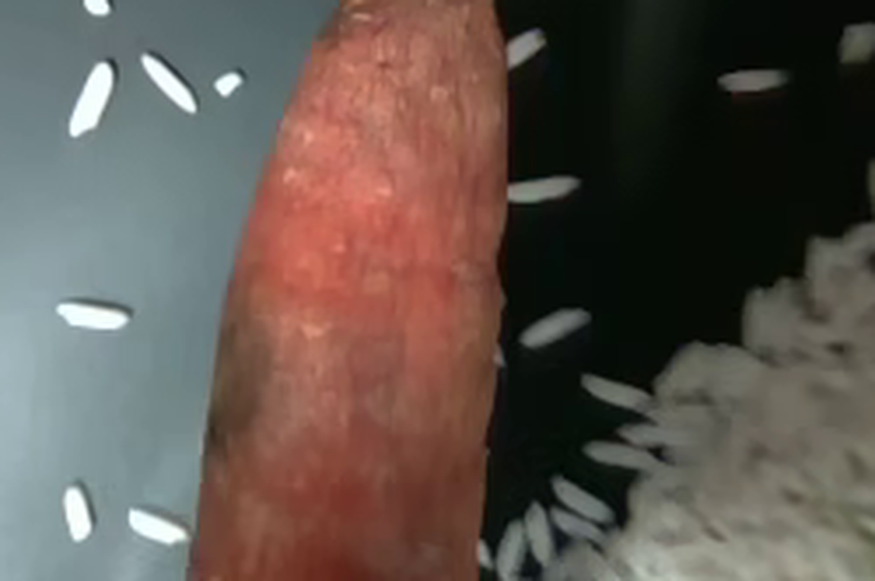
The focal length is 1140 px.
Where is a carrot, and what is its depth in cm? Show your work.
Pixel: (341, 502)
Edges: (207, 430), (482, 458)
Size in pixels = √((482 - 207)² + (458 - 430)²) = 276 px
Actual size ≈ 1.9 cm
Distance = focal length × actual size / size in pixels = 1140 × 1.9 / 276 = 7.8 cm
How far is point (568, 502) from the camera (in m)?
0.12
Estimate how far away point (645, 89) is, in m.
0.11
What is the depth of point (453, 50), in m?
0.07
